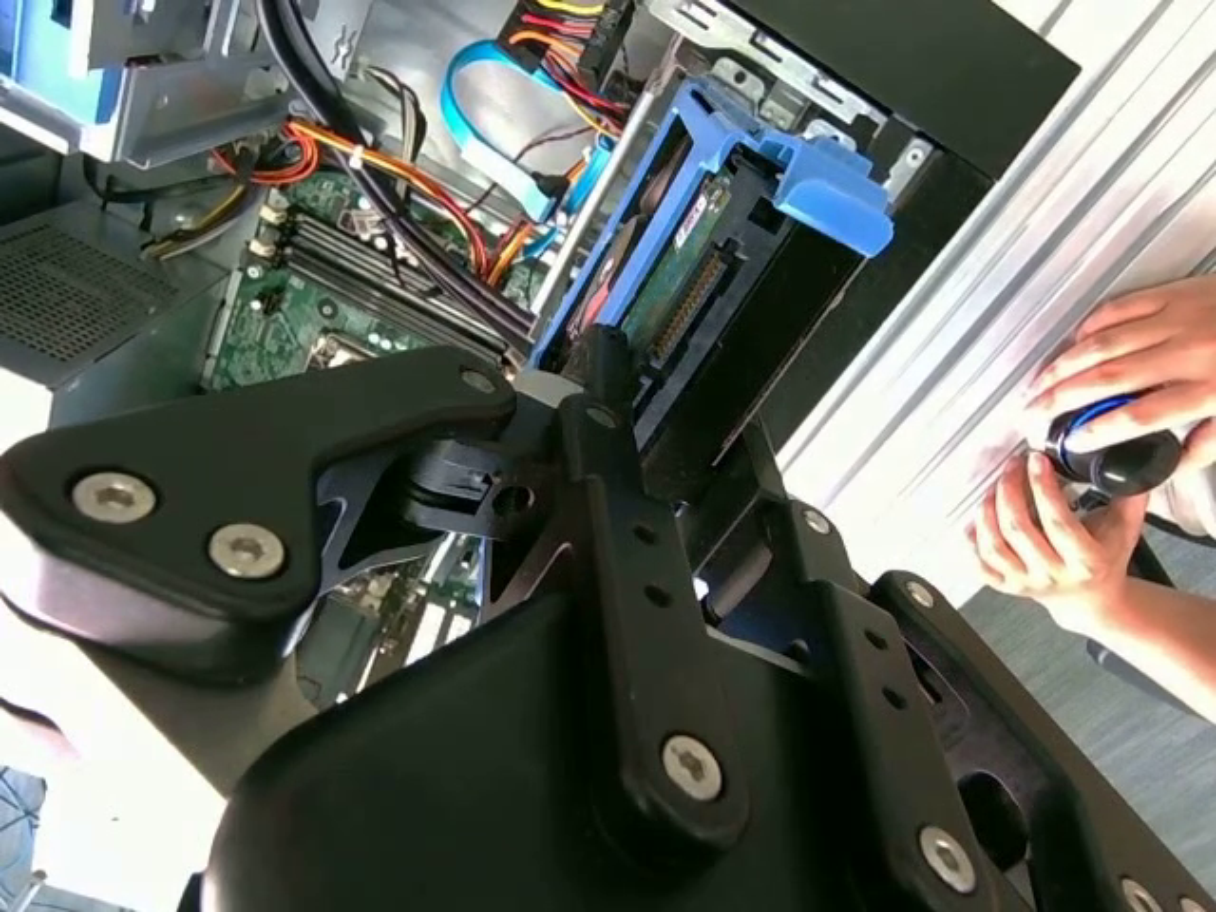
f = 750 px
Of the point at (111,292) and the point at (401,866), the point at (111,292) is lower.
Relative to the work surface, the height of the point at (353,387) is 0.33 m.
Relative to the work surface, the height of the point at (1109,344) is 0.03 m.
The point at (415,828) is 0.38 m above the work surface.
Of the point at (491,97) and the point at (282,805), the point at (491,97) is lower.
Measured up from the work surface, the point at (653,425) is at 0.29 m.
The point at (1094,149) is 0.00 m above the work surface.
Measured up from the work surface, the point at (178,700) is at 0.37 m.
